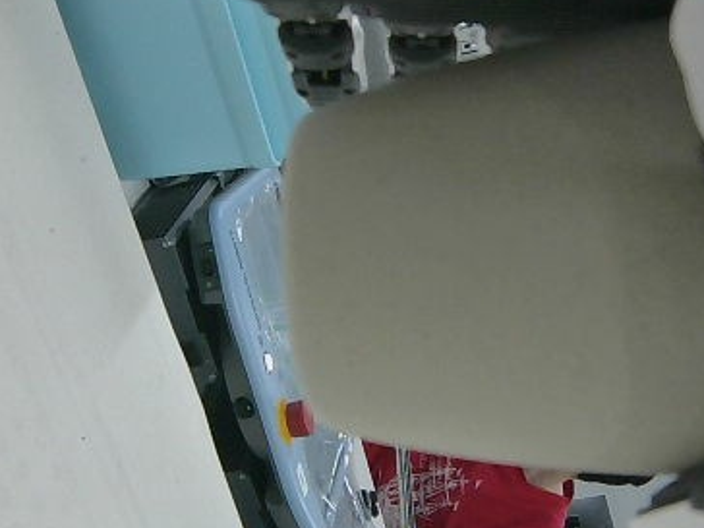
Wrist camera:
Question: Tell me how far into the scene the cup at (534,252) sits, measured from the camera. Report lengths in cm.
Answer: Approximately 10.1 centimetres

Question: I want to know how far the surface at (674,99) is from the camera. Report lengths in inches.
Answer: Approximately 3.9 inches

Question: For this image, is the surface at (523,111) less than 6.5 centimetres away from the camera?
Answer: No

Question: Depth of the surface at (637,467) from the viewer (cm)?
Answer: Approximately 10.4 centimetres

